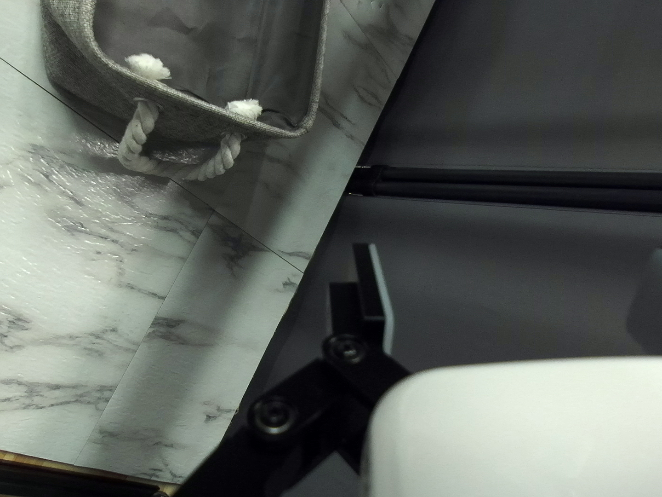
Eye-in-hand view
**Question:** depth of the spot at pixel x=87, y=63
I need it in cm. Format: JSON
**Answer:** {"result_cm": 36.3}

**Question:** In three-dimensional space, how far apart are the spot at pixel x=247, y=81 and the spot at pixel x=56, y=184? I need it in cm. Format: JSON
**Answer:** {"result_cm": 21.4}

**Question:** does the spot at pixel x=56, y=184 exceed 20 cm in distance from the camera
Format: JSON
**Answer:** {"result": true}

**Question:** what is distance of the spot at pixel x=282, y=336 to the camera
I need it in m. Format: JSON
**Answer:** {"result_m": 0.599}

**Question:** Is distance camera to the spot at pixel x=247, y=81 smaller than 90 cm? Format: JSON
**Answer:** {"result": true}

